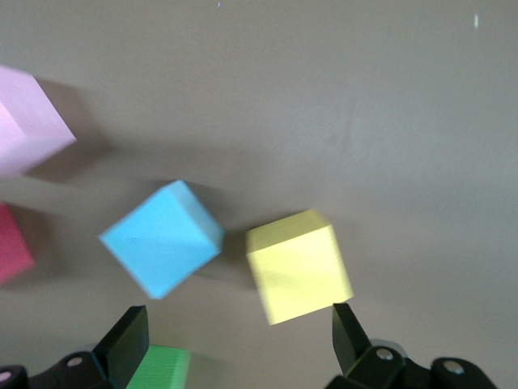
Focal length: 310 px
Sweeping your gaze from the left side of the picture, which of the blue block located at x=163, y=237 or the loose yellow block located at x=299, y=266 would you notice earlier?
the blue block
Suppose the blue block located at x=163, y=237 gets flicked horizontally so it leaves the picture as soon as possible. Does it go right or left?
left
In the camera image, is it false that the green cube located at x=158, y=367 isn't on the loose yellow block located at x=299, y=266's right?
no
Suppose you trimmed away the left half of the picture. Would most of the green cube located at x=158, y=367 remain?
no
